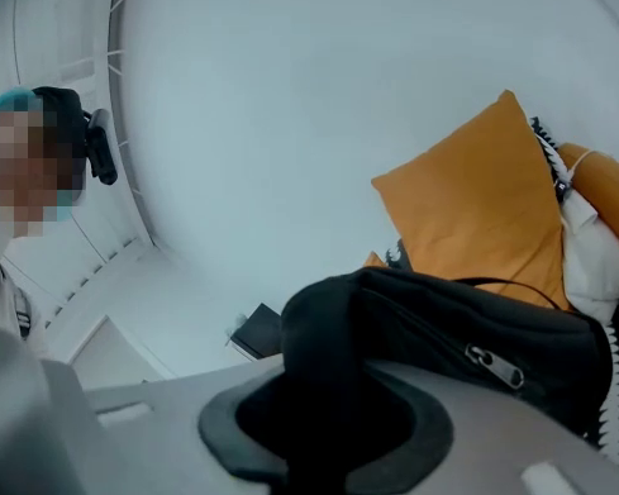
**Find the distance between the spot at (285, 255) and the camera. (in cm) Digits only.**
98.3

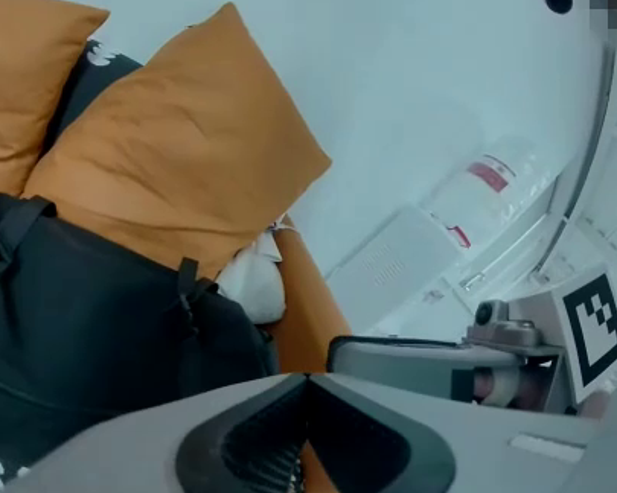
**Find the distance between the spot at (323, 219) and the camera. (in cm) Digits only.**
76.4

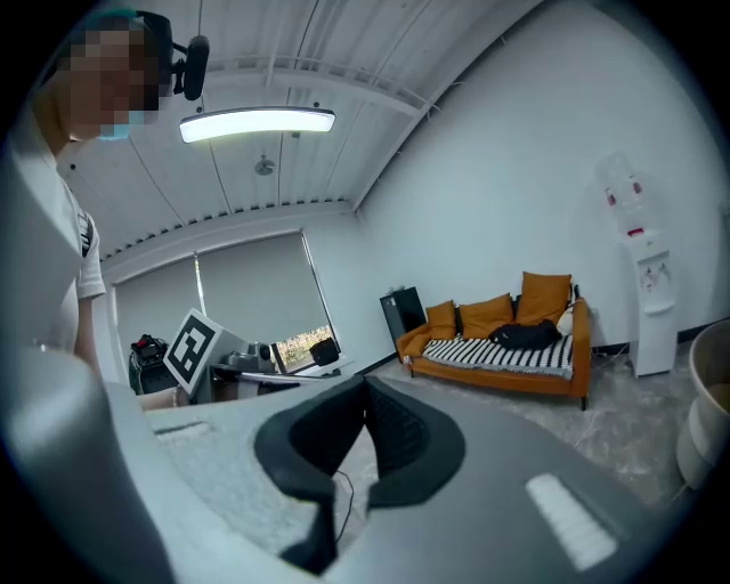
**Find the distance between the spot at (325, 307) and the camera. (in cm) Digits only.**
251.7

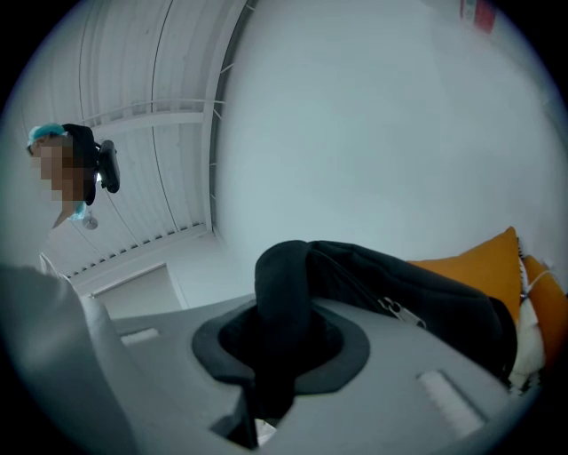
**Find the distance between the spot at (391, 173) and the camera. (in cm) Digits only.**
39.0

